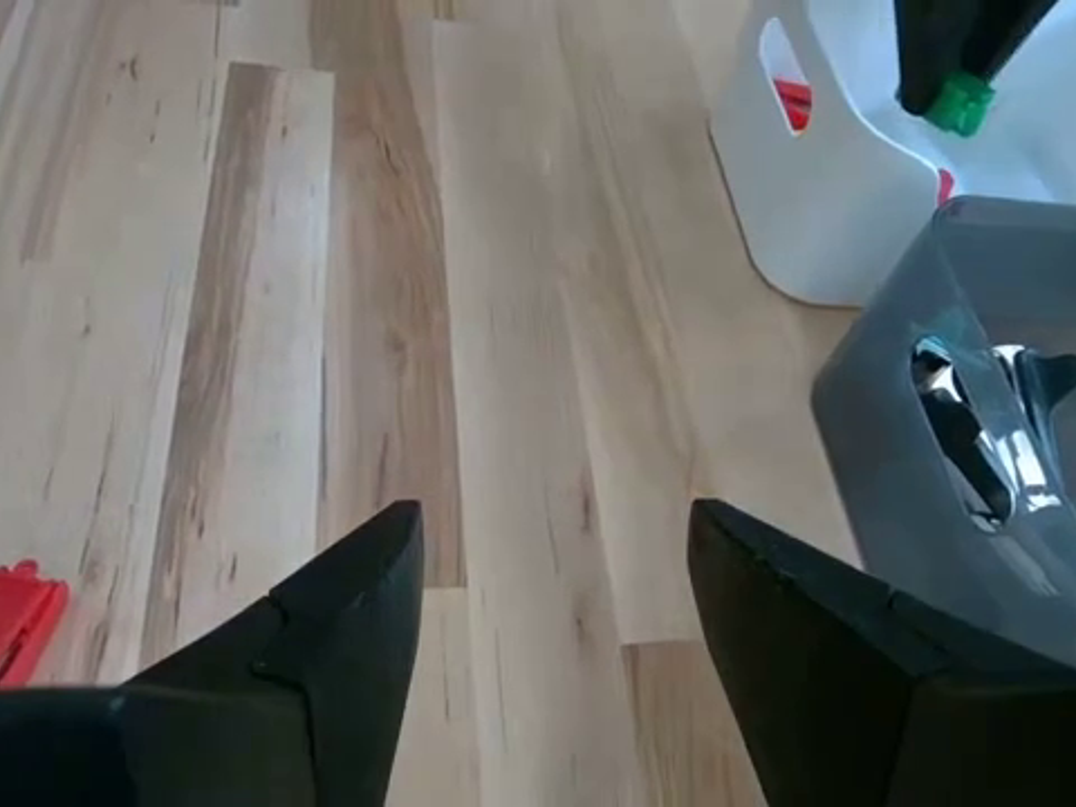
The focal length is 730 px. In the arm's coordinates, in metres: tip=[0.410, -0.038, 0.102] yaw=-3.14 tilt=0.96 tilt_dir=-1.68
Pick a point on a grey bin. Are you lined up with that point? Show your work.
Grey bin: pixel (1070, 281)
Spot straight below the gripper: (477, 690)
Offset right in the picture ≈ 0.219 m
Offset up in the picture ≈ 0.147 m
Picture right, in the arm's axes = (cos(yaw), sin(yaw)) = (cos(-3.14), sin(-3.14)) = (-1.000, -0.002)
Picture up, in the arm's axes = (-sin(yaw), cos(yaw)) = (0.002, -1.000)
Move = offset right * picture right + offset up * picture up = 0.219 * (-1.000, -0.002) + 0.147 * (0.002, -1.000) = (-0.219, -0.147) m
New position = tip + move = (0.410, -0.038) + (-0.219, -0.147) = (0.191, -0.185) m
Distance to move = sqrt((-0.219)^2 + (-0.147)^2) = 0.264 m
Lined up (within 0.02 m)? 0.264 >= 0.02, so no
